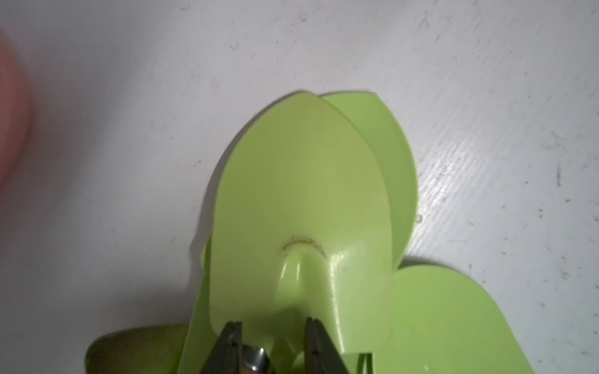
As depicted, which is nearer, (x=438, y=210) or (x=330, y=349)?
(x=330, y=349)

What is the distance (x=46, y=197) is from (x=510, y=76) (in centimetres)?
20.9

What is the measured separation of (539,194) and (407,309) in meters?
0.079

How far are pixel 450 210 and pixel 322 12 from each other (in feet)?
0.326

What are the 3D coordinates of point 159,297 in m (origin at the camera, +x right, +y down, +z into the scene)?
(-0.063, 0.047, 0.112)

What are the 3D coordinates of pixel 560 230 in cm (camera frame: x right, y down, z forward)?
(11.9, 1.9, 13.3)

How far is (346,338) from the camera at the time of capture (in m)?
0.099

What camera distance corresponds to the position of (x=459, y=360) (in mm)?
125

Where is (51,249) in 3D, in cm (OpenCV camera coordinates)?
(-10.9, 2.6, 10.5)

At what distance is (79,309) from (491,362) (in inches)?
7.34

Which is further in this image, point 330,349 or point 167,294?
point 167,294

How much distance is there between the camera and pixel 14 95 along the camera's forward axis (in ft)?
0.315

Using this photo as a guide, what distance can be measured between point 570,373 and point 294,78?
0.185 m

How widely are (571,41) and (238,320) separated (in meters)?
0.179

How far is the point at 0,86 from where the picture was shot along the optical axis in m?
0.095

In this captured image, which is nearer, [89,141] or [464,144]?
[89,141]

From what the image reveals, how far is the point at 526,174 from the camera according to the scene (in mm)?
129

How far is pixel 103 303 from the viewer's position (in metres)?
0.109

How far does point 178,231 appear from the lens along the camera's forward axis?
4.37 inches

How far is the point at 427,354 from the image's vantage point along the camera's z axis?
12.0 centimetres

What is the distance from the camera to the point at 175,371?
0.345 ft
